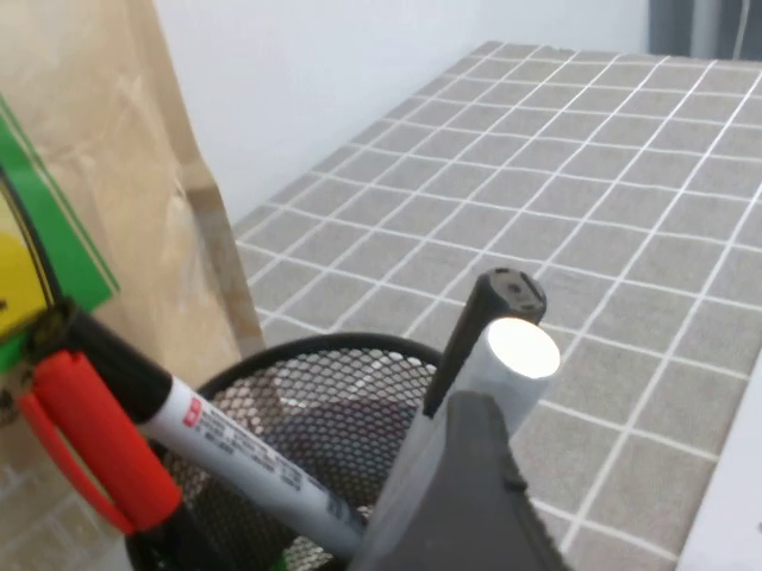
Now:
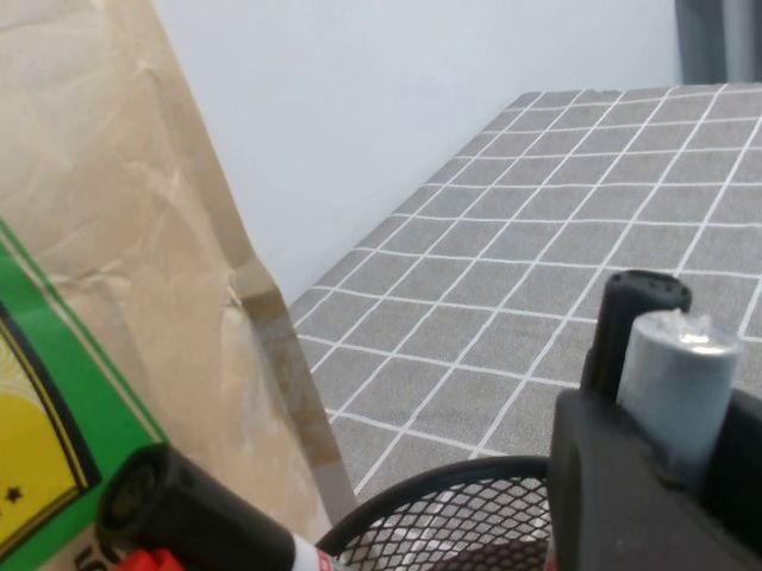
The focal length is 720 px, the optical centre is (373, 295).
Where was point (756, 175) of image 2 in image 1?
[671, 143]
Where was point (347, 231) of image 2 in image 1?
[302, 155]
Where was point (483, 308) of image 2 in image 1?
[414, 237]
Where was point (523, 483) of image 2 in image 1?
[391, 352]
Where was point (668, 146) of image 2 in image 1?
[603, 109]
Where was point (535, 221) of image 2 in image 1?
[473, 164]
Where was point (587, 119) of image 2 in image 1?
[539, 74]
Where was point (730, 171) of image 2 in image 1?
[650, 138]
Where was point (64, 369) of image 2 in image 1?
[43, 219]
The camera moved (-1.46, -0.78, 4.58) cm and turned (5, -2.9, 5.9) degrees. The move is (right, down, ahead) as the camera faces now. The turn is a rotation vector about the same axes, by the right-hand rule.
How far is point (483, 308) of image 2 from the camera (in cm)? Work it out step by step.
Same point in image 1: (414, 237)
Lens distortion: small
With the camera's turn undone = (414, 237) rotated by (-5, 2.9, -5.9) degrees = (447, 294)
Shift in x = 447 - 483 = -36 px
Pixels from centre = 447 - 373 = 74 px
Depth = (focal length · move right - pixels from centre · move ahead) / shift = (720 · (-1.46) - 74 · 4.58) / (-36) = (-1051.2 - 338.92) / (-36) = -1390.12 / (-36) = 38.6 cm
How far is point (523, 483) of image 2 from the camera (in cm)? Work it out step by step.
Same point in image 1: (391, 352)
Lens distortion: small
With the camera's turn undone = (391, 352) rotated by (-5, 2.9, -5.9) degrees = (437, 412)
Shift in x = 437 - 523 = -86 px
Pixels from centre = 437 - 373 = 64 px
Depth = (focal length · move right - pixels from centre · move ahead) / shift = (720 · (-1.46) - 64 · 4.58) / (-86) = (-1051.2 - 293.12) / (-86) = -1344.32 / (-86) = 15.6 cm
